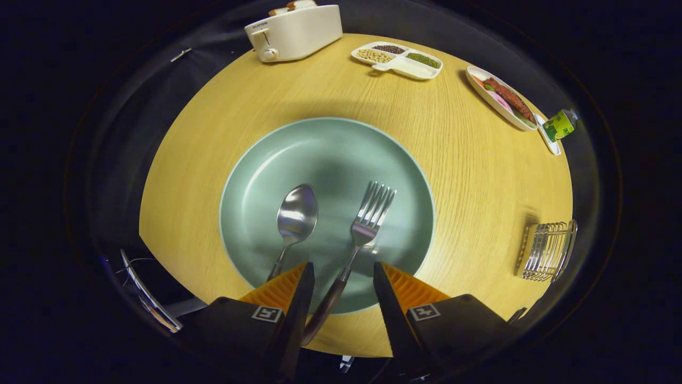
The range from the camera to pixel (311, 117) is 20.0 cm.
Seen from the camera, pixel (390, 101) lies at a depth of 20.2 cm.
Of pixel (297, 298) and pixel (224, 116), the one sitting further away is pixel (224, 116).
